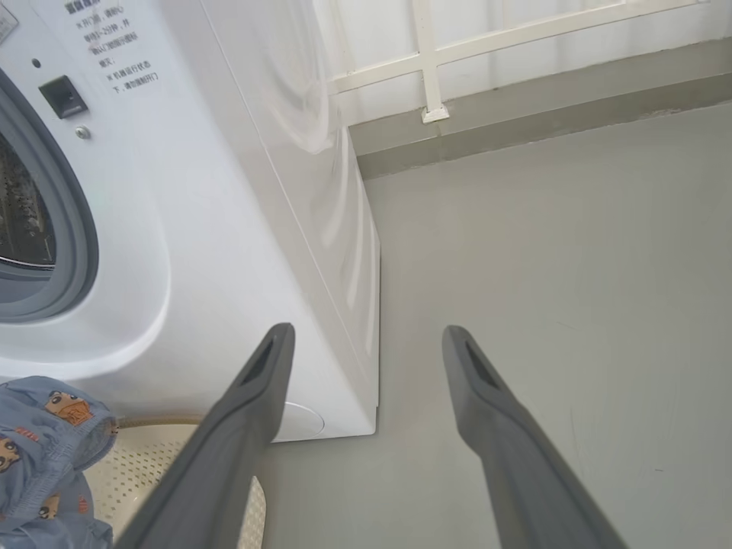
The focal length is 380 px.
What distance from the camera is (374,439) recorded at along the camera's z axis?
0.487 meters

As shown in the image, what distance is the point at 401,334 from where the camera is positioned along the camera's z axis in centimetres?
60.7

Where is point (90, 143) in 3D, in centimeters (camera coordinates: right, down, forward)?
(-18.3, -8.7, 24.3)

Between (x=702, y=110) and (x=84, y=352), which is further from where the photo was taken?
(x=702, y=110)

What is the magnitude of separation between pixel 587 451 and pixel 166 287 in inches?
18.02

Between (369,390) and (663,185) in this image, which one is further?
(663,185)

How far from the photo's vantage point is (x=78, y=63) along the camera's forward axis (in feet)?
0.647

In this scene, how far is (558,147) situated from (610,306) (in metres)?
0.516

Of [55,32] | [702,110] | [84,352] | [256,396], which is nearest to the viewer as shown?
[256,396]

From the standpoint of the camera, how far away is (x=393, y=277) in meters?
0.710

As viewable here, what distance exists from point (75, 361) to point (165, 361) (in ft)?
0.410

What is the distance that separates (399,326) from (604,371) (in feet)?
0.929

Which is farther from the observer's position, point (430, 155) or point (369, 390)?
point (430, 155)

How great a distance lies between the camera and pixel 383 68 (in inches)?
36.31

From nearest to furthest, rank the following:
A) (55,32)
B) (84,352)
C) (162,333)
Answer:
(55,32) < (162,333) < (84,352)

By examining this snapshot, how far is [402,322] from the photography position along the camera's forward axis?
24.60 inches

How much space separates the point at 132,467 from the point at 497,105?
1091mm

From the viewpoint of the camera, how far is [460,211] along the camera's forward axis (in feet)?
2.664

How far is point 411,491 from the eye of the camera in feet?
1.416

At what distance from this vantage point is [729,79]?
2.718ft

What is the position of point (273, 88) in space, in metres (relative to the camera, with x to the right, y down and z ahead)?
(-0.076, -0.154, 0.310)

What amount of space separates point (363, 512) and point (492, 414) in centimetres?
42.3

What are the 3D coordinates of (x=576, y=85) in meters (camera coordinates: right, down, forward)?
(0.535, -0.481, 0.967)
